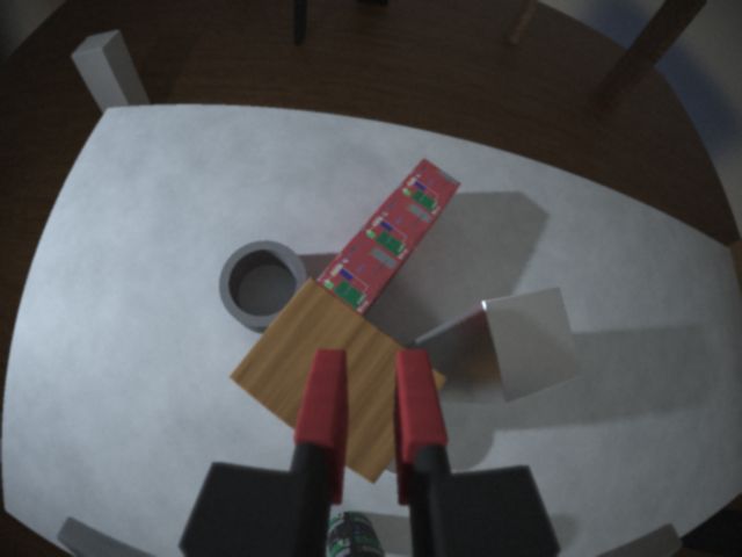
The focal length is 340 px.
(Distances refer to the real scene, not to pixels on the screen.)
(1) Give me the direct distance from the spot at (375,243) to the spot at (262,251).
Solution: around 0.129 metres
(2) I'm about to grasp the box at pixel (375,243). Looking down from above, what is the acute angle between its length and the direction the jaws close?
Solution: around 55°
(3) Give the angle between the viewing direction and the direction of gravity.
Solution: around 21°
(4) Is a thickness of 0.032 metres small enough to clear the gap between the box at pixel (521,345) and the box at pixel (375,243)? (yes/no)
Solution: yes
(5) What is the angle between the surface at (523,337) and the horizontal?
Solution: around 0°
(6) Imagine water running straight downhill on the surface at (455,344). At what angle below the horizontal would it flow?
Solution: around 90°
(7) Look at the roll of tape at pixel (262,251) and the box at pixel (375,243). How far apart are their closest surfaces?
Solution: around 0.005 metres
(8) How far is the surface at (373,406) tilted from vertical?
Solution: around 90°
